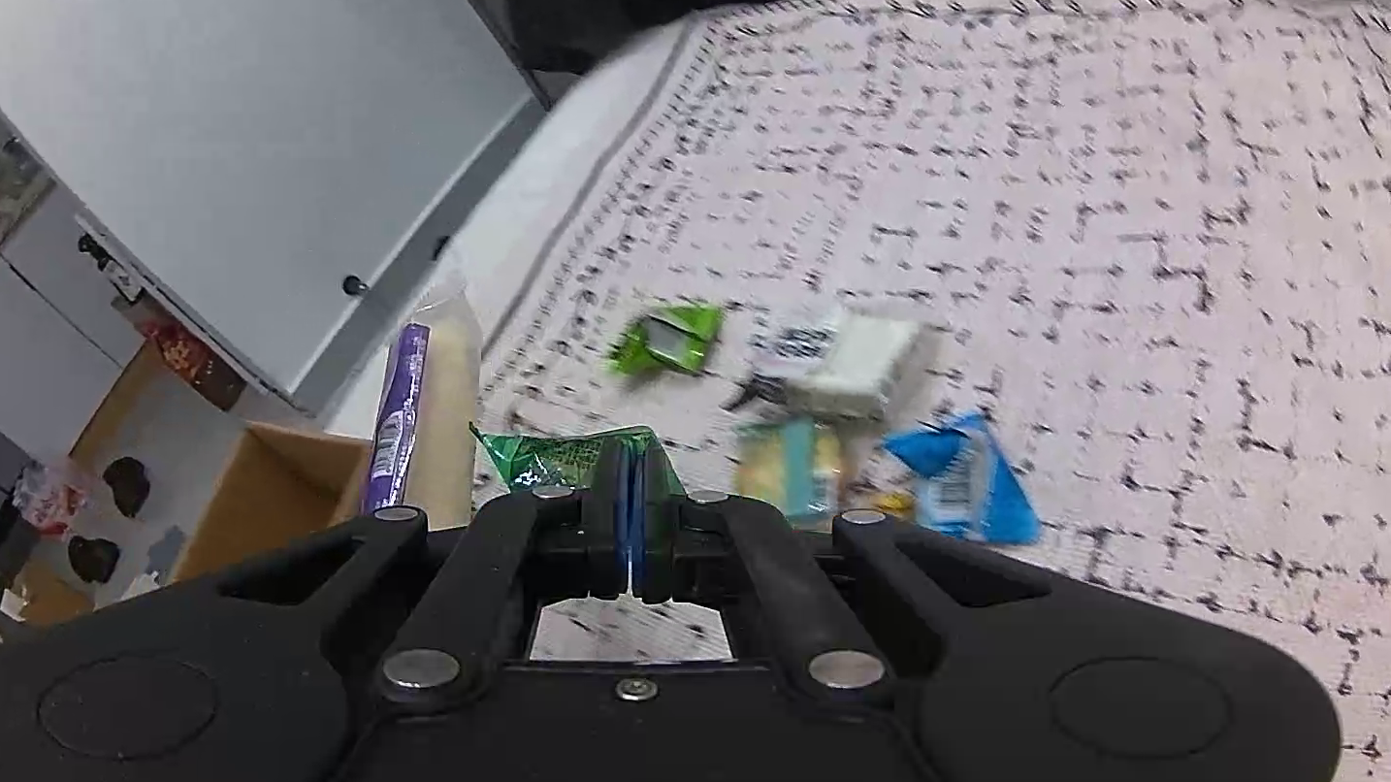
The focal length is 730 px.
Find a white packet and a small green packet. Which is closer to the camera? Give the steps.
White packet: pixel (854, 370), depth ≈ 27.6 cm
Small green packet: pixel (668, 338), depth ≈ 35.4 cm
Depths: 27.6 < 35.4
Closer to the camera: white packet
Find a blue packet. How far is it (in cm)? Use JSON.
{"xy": [965, 484], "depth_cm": 21.8}
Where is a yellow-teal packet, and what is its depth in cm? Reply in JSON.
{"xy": [790, 465], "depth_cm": 27.2}
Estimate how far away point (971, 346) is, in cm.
27.9
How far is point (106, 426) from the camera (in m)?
1.929
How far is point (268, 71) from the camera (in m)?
1.223
